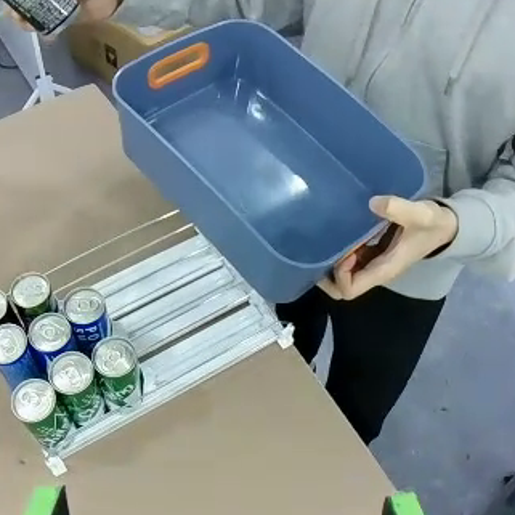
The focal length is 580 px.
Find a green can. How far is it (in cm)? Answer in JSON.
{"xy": [71, 376], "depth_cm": 63.7}
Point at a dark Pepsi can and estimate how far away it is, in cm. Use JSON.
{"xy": [10, 353], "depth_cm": 64.4}
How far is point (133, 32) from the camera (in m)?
1.894
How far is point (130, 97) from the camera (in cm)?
59.3
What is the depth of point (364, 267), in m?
0.554
